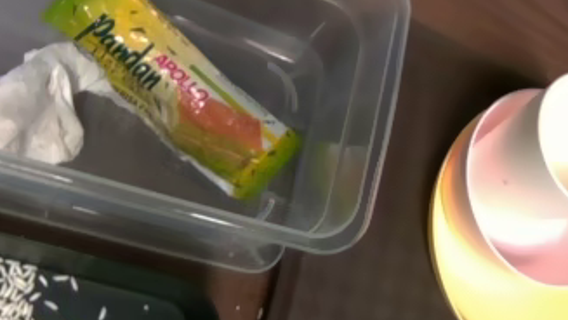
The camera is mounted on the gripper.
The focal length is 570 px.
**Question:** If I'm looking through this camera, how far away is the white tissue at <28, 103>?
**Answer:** 264 mm

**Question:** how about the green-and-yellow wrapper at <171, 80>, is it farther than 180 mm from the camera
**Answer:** yes

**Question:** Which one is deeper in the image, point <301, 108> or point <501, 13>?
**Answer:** point <501, 13>

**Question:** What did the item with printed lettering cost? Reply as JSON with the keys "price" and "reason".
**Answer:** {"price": null, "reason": "The photo doesn't show what it cost, so I can't tell."}

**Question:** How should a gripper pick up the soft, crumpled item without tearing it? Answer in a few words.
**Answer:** Pinch gently and lift slowly

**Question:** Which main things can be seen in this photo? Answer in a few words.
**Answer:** Clear plastic container, Pandan snack wrapper, crumpled white tissue, stacked cup-like items, white rice-like grains

